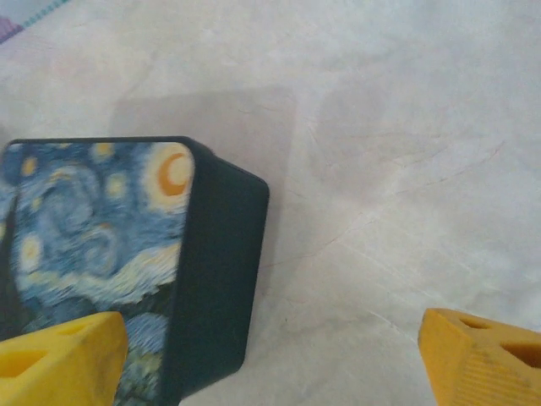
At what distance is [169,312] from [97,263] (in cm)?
5.2

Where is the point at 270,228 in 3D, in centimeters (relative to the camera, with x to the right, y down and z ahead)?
(0.3, 1.5, 20.8)

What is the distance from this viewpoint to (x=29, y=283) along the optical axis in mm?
189

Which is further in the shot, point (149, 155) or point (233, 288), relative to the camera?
point (233, 288)

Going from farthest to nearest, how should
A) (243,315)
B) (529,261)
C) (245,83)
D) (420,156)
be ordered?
1. (245,83)
2. (243,315)
3. (420,156)
4. (529,261)

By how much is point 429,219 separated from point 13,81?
47.8cm

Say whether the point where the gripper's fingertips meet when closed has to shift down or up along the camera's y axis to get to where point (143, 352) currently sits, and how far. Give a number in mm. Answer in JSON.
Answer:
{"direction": "down", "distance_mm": 29}

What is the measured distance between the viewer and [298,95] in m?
0.21

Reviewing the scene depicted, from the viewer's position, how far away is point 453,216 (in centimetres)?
16.3

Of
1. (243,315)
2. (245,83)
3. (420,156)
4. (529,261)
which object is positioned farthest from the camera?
(245,83)

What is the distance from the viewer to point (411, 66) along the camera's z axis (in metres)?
0.18

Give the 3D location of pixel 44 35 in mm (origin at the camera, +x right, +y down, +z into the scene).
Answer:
(-257, -196, 381)

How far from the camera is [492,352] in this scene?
0.07m

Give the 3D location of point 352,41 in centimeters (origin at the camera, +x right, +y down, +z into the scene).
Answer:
(5.2, -10.0, 20.3)

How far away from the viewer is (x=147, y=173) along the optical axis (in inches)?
6.21

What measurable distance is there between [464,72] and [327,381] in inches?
7.01

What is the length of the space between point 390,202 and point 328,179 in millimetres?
38

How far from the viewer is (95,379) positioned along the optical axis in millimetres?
79

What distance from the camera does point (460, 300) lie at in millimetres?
156

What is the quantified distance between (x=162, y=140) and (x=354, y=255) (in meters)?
0.12

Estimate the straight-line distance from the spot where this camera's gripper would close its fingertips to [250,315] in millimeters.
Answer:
115

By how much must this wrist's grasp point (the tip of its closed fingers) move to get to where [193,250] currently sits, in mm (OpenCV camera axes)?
(-34, -15, 54)

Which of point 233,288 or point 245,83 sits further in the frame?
point 245,83

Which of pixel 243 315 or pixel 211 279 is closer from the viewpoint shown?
pixel 211 279

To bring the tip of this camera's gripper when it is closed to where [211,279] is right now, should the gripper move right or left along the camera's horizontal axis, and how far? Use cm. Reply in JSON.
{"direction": "left", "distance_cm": 2.8}

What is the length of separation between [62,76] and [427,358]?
407 millimetres

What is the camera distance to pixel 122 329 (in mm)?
93
